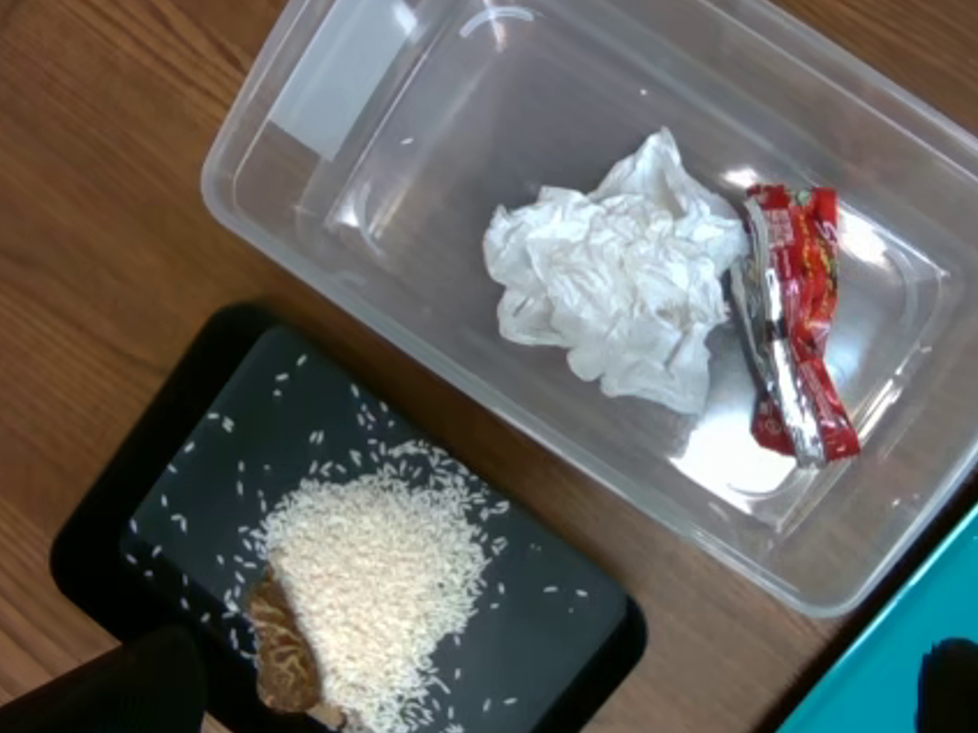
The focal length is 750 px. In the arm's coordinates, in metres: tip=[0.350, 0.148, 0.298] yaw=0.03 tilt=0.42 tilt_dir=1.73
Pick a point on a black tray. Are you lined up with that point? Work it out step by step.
Black tray: at (149, 553)
Going straight down, the gripper lands at: (594, 466)
Offset right in the image ≈ -0.253 m
Offset up in the image ≈ -0.065 m
Image right, in the arm's axes = (cos(yaw), sin(yaw)) = (cos(0.03), sin(0.03)) = (1.000, 0.030)
Image up, in the arm's axes = (-sin(yaw), cos(yaw)) = (-0.030, 1.000)
Move = offset right * image right + offset up * image up = -0.253 * (1.000, 0.030) + (-0.065) * (-0.030, 1.000) = (-0.251, -0.073) m
Target = tip + move = (0.350, 0.148) + (-0.251, -0.073) = (0.099, 0.075) m
Distance to move = sqrt((-0.251)^2 + (-0.073)^2) = 0.261 m
Lined up (within 0.02 m)? 0.261 >= 0.02, so no
